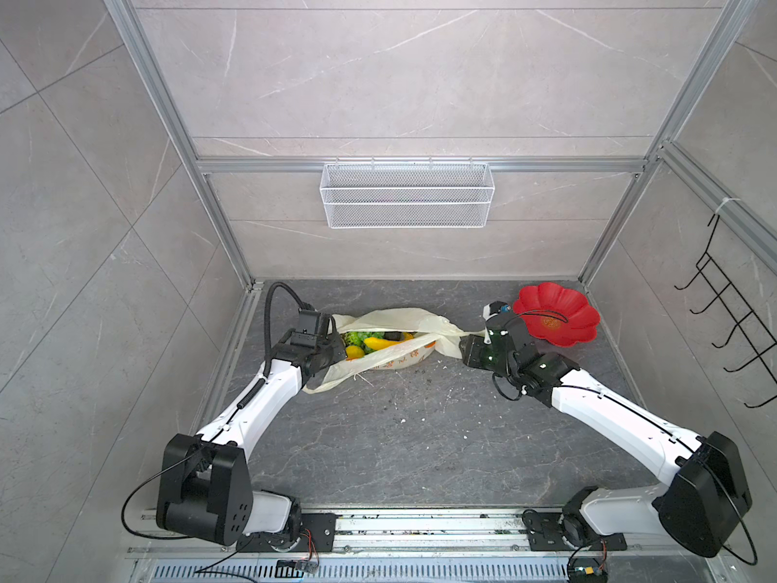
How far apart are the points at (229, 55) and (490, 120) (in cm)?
59.9
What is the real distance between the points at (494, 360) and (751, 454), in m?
0.537
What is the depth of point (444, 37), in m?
0.730
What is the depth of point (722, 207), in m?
0.716
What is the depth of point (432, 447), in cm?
86.7
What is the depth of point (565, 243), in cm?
116.4
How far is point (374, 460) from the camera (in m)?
0.850
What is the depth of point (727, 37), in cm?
72.3
